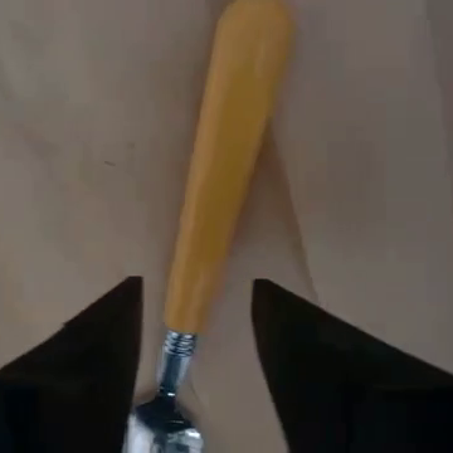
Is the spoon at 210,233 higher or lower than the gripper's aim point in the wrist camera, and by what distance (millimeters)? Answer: A correction of 13mm up.
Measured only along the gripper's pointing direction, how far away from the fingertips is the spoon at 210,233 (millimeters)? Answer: That'd be 16mm.
